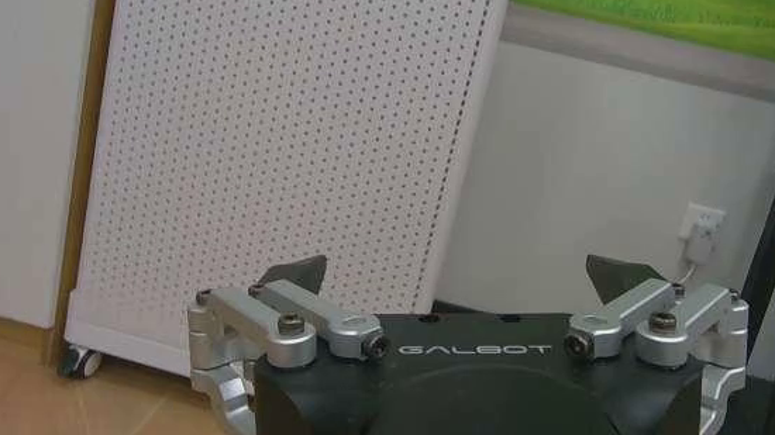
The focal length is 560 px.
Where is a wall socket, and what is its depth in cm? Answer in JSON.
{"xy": [701, 228], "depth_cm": 121.9}
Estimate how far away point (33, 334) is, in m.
0.89
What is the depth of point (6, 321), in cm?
88.3
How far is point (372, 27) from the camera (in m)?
0.76
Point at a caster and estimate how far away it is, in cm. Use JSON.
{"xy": [81, 362], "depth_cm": 87.0}
